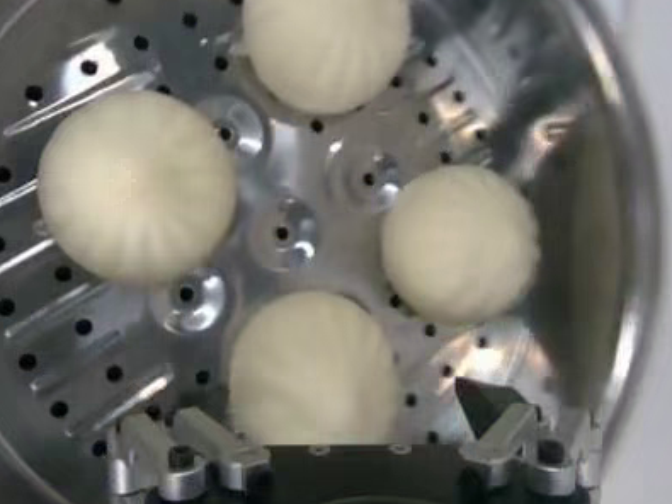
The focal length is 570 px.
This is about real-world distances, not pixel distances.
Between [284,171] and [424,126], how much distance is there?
0.251ft

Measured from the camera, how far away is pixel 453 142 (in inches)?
11.40

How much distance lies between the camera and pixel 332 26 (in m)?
0.23

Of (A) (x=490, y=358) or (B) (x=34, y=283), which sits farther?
(A) (x=490, y=358)

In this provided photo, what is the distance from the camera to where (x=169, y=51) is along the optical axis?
257 millimetres

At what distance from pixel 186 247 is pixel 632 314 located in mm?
179

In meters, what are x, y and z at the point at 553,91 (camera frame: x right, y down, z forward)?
(0.101, -0.074, 0.264)

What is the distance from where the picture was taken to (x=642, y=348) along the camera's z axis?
0.749 ft

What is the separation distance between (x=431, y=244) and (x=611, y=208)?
77mm

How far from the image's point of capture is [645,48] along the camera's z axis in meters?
0.46

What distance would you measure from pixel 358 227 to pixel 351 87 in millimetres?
66

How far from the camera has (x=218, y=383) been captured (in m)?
0.25

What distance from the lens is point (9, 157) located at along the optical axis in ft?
0.75

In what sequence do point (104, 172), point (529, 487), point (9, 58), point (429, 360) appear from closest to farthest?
1. point (529, 487)
2. point (104, 172)
3. point (9, 58)
4. point (429, 360)

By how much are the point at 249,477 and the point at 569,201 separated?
7.50 inches

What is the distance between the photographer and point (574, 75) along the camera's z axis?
0.25 metres

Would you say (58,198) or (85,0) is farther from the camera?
(85,0)

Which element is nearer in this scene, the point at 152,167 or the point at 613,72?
the point at 152,167

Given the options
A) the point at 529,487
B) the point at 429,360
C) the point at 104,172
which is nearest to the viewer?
the point at 529,487

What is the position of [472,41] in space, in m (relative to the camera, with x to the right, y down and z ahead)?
(0.067, -0.104, 0.281)

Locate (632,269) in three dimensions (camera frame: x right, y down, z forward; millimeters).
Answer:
(120, 7, 231)

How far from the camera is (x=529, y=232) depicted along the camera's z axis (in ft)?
0.83

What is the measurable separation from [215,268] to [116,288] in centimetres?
4.3
